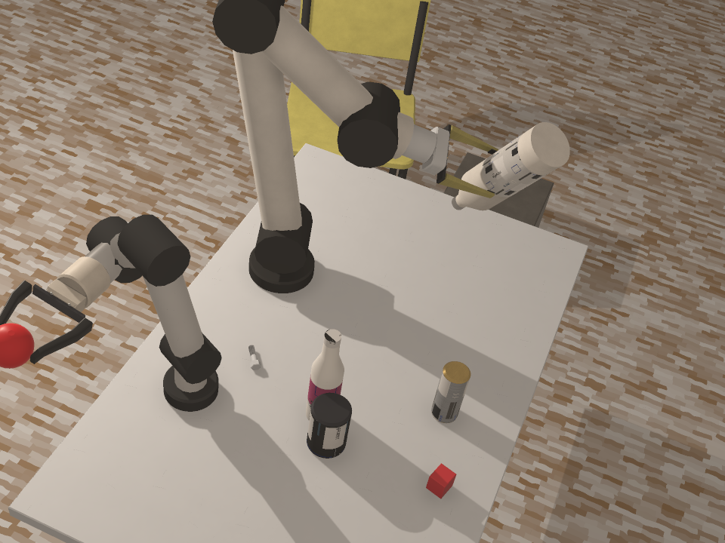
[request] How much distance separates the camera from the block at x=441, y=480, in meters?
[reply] 1.66 m
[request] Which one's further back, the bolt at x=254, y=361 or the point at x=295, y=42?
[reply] the bolt at x=254, y=361
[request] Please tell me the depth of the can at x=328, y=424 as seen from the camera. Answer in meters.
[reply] 1.63 m
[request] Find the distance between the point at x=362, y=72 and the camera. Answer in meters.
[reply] 4.16 m
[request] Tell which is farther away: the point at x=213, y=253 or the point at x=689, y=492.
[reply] the point at x=213, y=253
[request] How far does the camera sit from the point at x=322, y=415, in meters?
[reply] 1.64 m
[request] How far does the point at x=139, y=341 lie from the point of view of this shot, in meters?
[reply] 2.93 m
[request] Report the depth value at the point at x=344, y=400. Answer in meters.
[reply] 1.67 m
